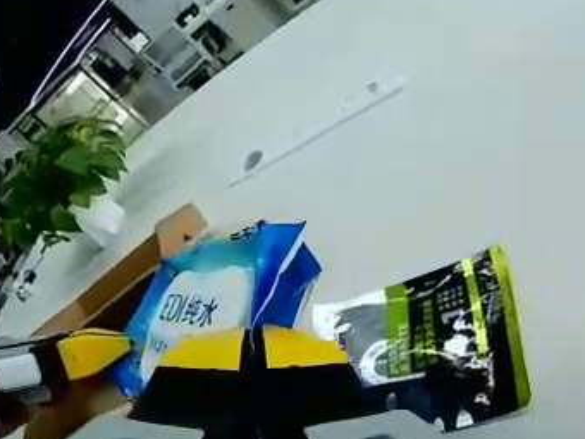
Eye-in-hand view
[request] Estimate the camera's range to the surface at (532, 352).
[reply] 182 millimetres.
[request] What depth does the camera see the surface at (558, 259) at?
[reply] 199 millimetres.
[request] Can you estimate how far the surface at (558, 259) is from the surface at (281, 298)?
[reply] 200 millimetres.
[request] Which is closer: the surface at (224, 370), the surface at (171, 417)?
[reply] The surface at (171, 417).
